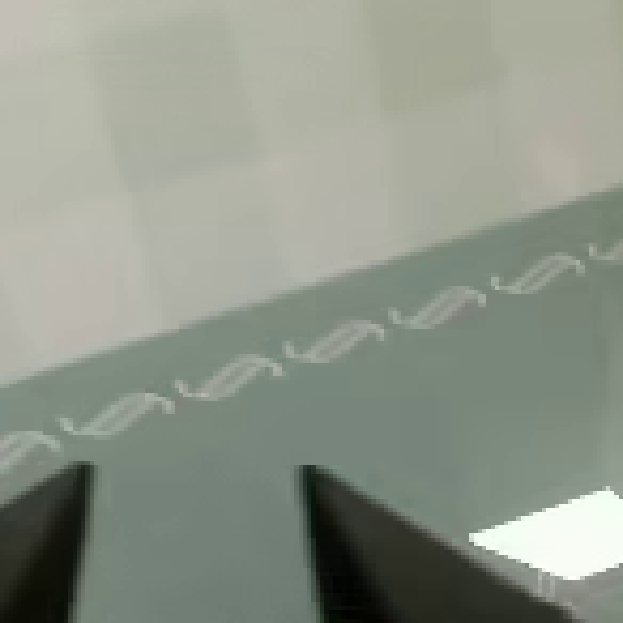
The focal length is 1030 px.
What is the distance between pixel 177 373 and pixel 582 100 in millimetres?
149

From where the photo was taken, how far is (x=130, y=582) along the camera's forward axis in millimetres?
301

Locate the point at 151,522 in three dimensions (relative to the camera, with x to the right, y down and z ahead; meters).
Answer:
(-0.047, 0.063, 0.299)

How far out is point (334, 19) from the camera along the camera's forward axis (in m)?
0.288

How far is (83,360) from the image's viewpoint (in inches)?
11.11

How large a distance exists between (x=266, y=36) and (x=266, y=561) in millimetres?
156

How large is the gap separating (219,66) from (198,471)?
117 mm

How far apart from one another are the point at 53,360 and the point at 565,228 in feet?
0.537

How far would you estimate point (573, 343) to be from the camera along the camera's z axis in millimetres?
340

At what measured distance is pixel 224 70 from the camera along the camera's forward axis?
27.9cm

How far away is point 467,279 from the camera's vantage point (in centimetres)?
32.1

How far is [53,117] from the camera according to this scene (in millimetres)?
265

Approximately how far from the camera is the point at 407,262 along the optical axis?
0.313 m

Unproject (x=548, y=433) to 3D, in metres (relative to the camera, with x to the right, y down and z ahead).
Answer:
(0.077, 0.040, 0.343)

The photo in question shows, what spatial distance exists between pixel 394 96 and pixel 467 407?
0.101 meters

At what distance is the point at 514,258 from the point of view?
0.326 metres

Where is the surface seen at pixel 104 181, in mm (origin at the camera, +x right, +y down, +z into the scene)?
(-56, -35, 274)

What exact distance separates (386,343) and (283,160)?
0.065 metres
